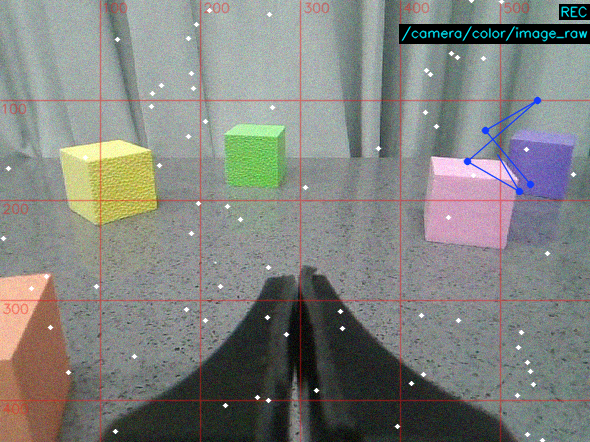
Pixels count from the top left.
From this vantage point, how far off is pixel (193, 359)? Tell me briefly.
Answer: I'd say 241 mm.
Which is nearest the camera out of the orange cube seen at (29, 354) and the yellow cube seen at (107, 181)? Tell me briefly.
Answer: That would be the orange cube.
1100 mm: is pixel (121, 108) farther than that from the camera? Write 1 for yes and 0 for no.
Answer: 0
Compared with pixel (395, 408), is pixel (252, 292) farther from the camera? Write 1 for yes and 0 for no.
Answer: 1
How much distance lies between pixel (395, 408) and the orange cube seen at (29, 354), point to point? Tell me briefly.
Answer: That's roughly 157 mm.
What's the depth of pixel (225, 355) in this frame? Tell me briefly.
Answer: Estimated at 78 mm.
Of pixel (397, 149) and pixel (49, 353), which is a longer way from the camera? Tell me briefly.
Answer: The farther one is pixel (397, 149).
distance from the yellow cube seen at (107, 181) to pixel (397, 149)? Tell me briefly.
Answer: approx 425 mm
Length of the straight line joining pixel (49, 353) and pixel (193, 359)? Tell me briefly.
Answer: Close to 72 mm.
